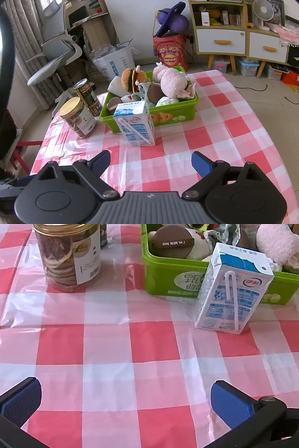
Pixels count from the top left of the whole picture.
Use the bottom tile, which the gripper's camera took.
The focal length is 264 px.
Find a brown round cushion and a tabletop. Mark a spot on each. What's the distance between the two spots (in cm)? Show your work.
Brown round cushion: pixel (173, 241), depth ≈ 32.1 cm
Tabletop: pixel (93, 338), depth ≈ 30.5 cm
Difference across the image ≈ 15.5 cm
Depth difference = 32.1 − 30.5 = 1.6 cm
Straight-line distance = √(difference across the image² + depth difference²) = √(15.5² + 1.6²) = 15.6 cm
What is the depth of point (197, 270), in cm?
30.2
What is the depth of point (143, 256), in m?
0.304
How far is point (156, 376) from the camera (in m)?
0.277
